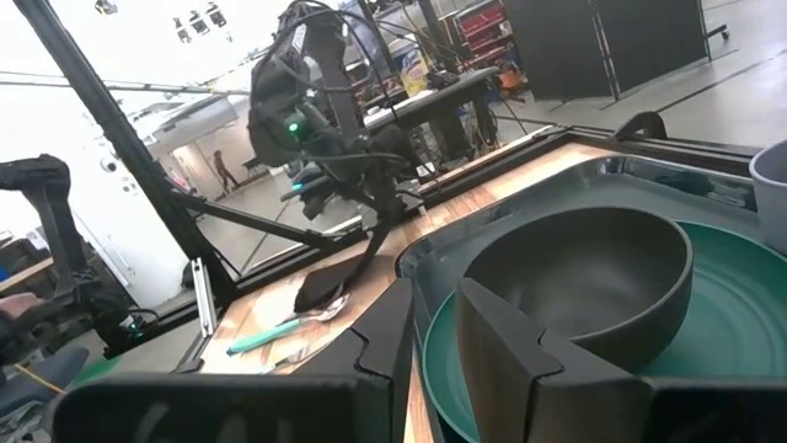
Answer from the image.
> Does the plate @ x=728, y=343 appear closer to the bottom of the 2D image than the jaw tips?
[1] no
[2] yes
[2]
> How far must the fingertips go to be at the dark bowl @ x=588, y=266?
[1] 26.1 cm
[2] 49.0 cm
[1]
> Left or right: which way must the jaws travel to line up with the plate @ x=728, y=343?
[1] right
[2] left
[1]
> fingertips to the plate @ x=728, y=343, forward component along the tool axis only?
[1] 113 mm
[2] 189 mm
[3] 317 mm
[1]
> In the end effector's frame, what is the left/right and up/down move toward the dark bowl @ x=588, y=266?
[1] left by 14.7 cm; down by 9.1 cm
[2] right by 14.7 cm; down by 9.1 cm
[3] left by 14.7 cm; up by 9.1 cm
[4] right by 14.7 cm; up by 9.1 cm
[2]
